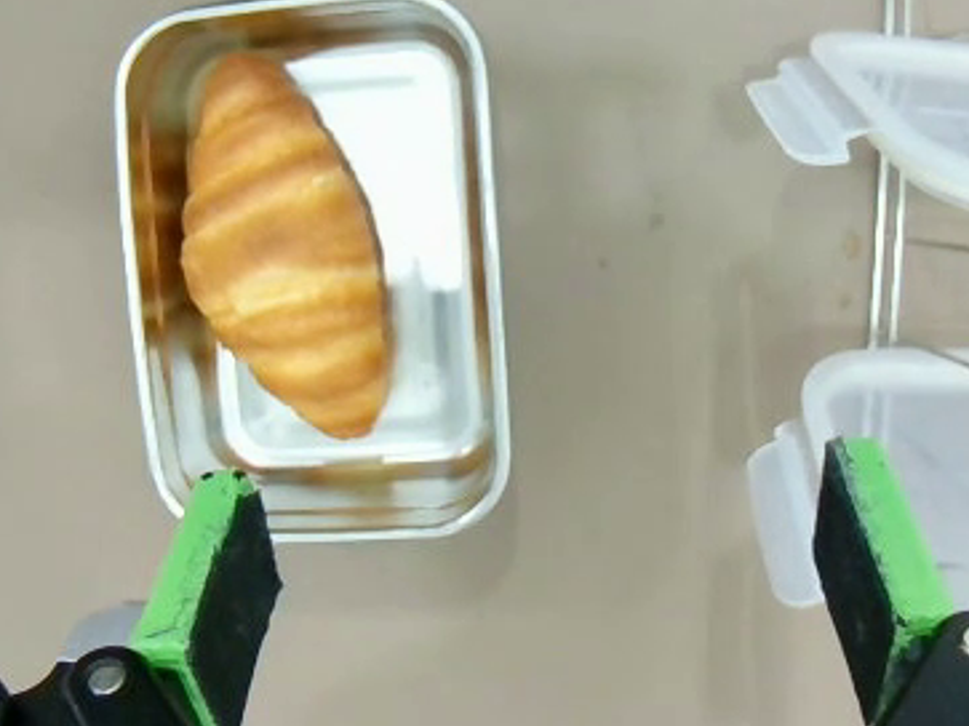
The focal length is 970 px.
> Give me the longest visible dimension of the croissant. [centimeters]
14
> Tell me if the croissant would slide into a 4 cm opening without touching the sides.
No.
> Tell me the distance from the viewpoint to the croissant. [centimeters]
32
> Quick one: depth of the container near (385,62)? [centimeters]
36
